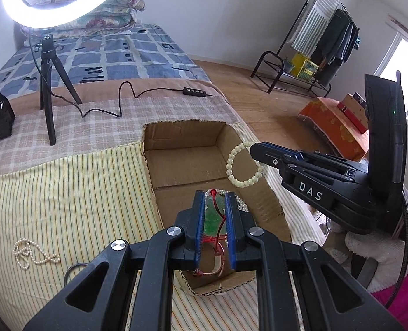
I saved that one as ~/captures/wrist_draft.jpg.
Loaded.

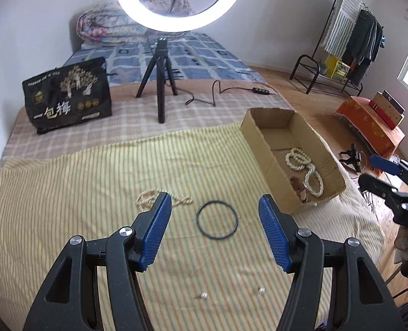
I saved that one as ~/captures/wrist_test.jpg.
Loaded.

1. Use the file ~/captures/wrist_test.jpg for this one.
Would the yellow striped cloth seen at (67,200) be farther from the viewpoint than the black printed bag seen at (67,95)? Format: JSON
{"estimate": false}
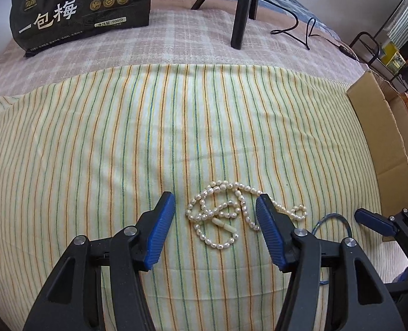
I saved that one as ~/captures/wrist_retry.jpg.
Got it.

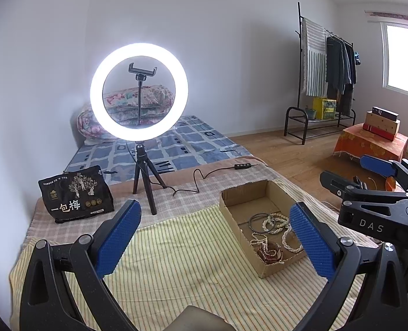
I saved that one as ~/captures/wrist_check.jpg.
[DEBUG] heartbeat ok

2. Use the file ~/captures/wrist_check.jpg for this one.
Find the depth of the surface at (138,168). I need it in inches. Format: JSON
{"estimate_in": 21.1}
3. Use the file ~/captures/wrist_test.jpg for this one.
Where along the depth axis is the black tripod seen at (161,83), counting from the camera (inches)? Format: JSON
{"estimate_in": 15.0}
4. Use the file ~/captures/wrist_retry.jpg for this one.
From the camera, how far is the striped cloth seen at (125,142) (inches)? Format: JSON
{"estimate_in": 5.0}
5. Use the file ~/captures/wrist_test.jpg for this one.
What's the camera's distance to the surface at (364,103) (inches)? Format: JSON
{"estimate_in": 46.1}
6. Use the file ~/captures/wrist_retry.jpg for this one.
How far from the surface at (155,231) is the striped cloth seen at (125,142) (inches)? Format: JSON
{"estimate_in": 2.9}
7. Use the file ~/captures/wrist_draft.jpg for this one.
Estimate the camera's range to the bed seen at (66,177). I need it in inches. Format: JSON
{"estimate_in": 9.1}
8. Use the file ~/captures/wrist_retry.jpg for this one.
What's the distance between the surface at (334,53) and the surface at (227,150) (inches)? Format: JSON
{"estimate_in": 15.9}
